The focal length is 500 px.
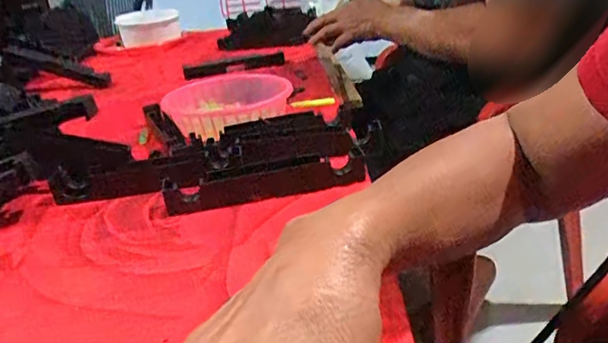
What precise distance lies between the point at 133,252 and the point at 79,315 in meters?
0.078

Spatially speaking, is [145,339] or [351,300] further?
[145,339]

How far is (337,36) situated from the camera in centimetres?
85.8

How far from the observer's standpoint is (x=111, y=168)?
0.530 meters

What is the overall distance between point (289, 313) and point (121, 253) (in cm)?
28.1

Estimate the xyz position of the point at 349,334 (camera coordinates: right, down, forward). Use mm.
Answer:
(17, 59, 181)

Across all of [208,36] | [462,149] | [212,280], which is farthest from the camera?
[208,36]

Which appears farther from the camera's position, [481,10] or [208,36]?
[208,36]

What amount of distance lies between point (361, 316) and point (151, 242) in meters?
0.295

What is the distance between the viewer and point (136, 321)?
34.4 cm

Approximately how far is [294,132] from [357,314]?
1.288ft

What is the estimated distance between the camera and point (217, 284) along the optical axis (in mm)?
374

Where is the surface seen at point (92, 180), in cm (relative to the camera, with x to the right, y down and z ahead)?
(-22.4, 1.0, 52.7)

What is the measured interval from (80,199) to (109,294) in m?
0.190

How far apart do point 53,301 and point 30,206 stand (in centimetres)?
18.2

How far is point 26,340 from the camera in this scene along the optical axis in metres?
0.336

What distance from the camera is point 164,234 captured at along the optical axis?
0.449m

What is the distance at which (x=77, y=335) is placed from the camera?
336mm

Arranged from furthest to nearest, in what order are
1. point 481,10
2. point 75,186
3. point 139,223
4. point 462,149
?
point 481,10, point 75,186, point 139,223, point 462,149

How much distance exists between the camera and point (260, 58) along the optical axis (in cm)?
96.2

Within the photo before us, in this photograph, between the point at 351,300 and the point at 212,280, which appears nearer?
the point at 351,300

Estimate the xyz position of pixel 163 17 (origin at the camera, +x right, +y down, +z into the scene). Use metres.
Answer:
(-0.335, -0.368, 1.187)

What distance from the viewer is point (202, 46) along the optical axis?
49.09 inches
